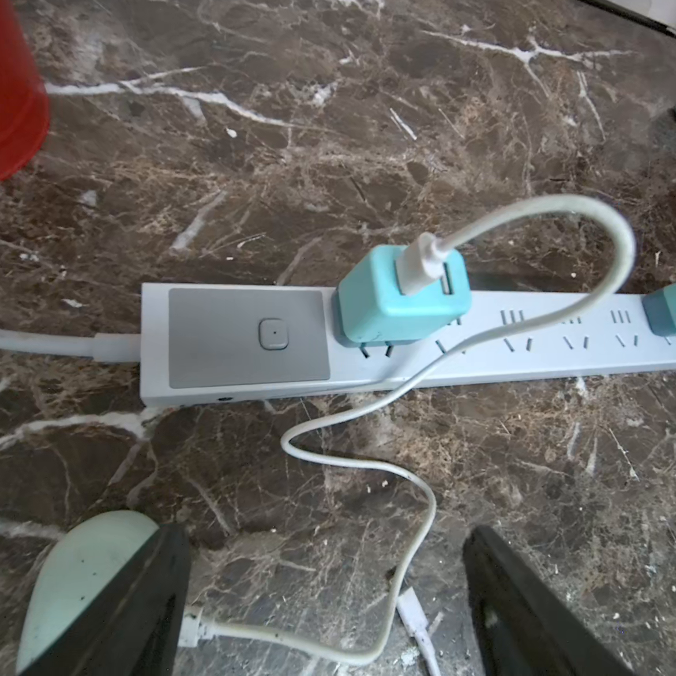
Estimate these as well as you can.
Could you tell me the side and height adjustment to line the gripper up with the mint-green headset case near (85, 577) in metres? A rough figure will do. left by 0.08, down by 0.04
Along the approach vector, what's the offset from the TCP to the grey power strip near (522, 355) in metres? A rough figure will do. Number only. 0.11
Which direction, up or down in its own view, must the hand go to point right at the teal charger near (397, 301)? up
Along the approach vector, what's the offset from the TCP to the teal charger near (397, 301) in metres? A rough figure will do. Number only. 0.06
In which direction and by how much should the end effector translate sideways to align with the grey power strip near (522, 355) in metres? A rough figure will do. right by 0.11
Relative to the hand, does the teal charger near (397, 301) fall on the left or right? right
